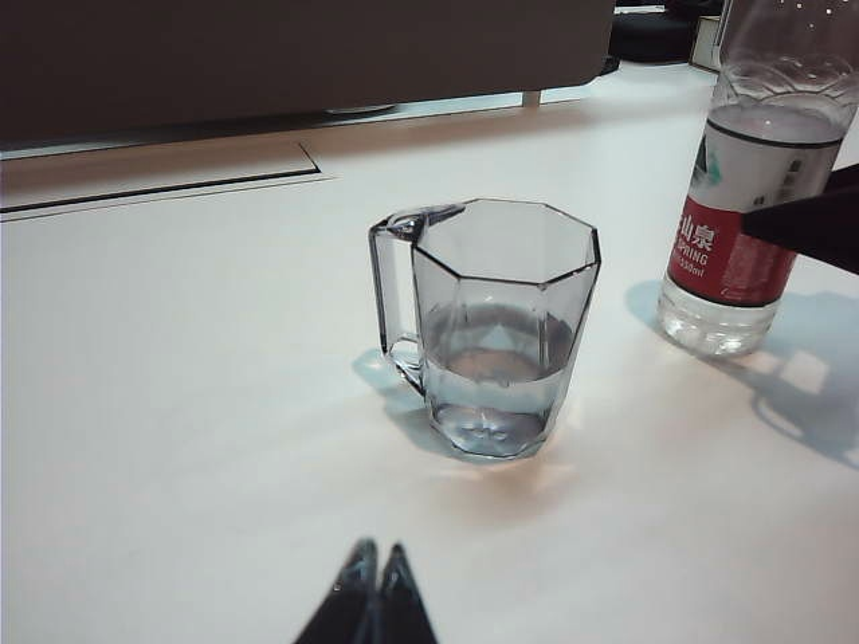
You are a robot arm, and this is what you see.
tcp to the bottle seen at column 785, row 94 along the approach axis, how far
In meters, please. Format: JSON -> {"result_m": 0.229}
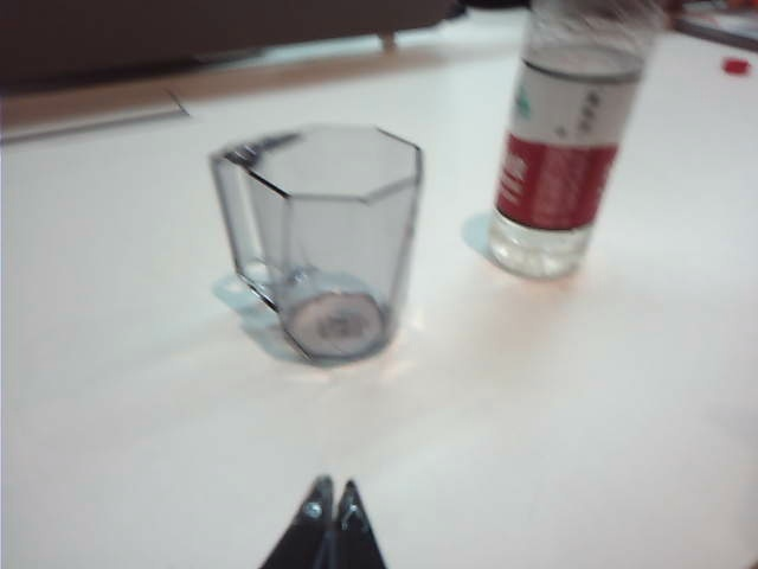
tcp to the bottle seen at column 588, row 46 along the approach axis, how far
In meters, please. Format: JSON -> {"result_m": 0.223}
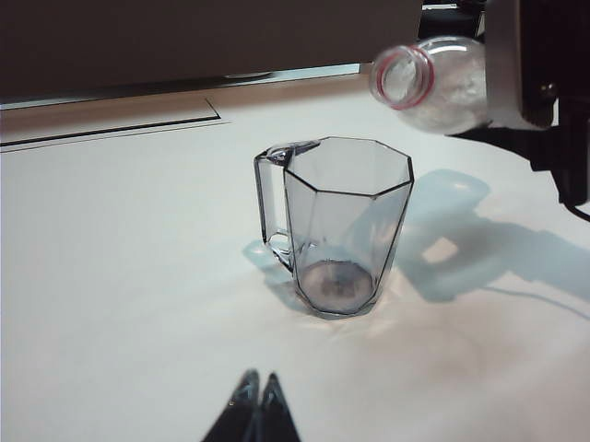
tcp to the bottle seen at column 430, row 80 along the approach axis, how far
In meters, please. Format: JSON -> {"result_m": 0.184}
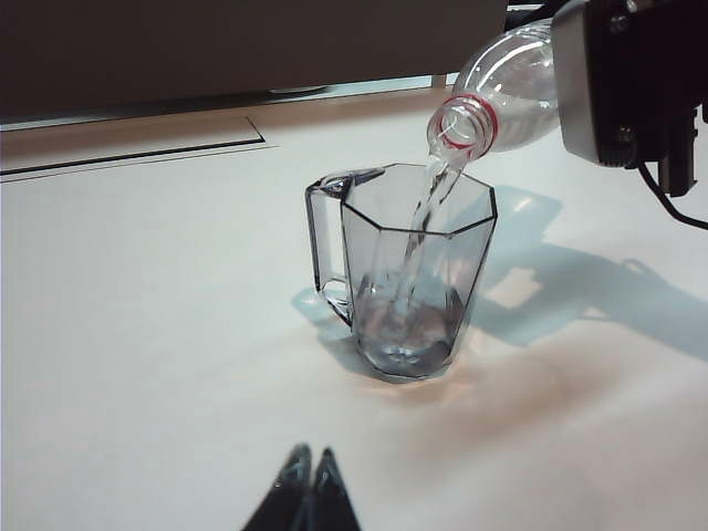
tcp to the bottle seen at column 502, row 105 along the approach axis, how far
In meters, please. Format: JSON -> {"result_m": 0.203}
